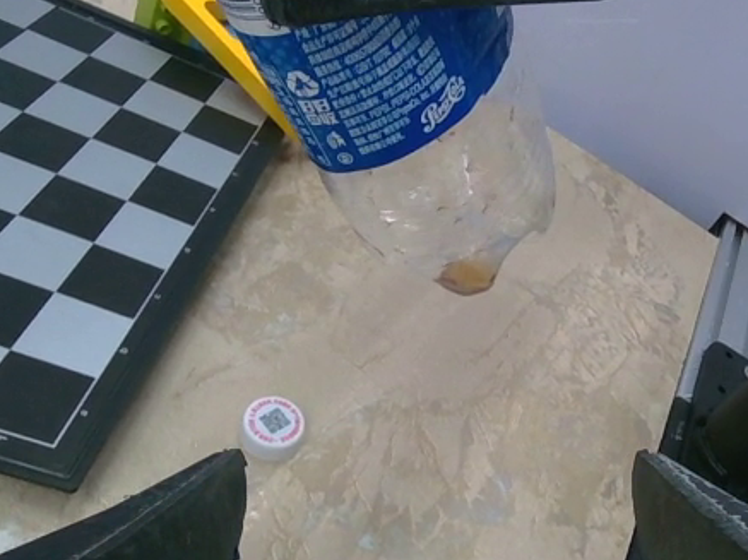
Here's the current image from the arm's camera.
The black-and-silver chessboard at <91, 156> — how far ahead of the fingertips along the approach axis, in inches?
=> 9.5 in ahead.
What forward distance along the tool axis separates the fingertips from the cap at <274, 425>, in inches?
=> 4.2 in from the fingertips.
For alignment with the blue label at <368, 91>, what lateral step should the arm take, in inches?
=> 0.5 in to the left, approximately.
What's the forward offset of the bottle at <415, 110> from the fingertips along the tool axis, in inches?
=> 2.4 in in the pointing direction.
Should the jaws be shifted right to match up with the cap at <274, 425>? Yes or no?
=> No.
